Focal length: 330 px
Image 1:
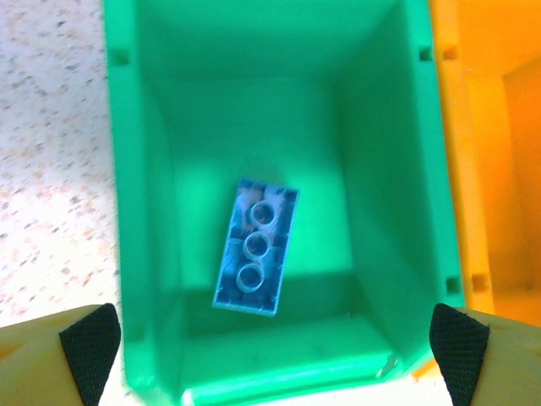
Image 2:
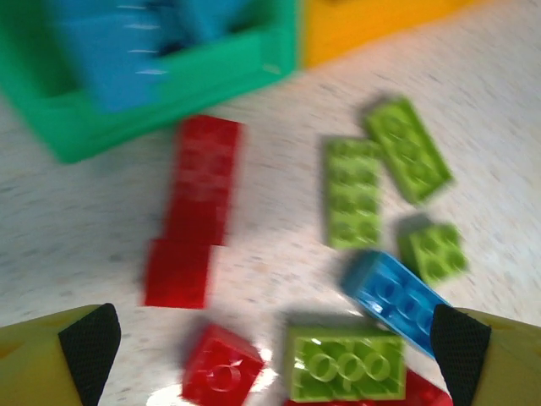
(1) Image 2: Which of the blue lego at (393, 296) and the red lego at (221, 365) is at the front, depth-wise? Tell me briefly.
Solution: The red lego.
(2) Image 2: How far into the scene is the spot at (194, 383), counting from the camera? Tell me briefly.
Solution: It's 15.3cm away.
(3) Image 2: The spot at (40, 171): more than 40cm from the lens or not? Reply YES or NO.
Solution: NO
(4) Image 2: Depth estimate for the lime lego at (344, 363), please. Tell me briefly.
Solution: 17.5cm, roughly.
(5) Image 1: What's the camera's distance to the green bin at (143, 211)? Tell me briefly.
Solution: Approximately 10.5cm.
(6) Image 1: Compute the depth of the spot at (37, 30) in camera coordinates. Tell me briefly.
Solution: Maybe 17.7cm.
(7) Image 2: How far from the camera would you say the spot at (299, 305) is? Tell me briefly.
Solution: I'd estimate 19.1cm.
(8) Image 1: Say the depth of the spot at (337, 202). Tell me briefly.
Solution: About 19.6cm from the camera.
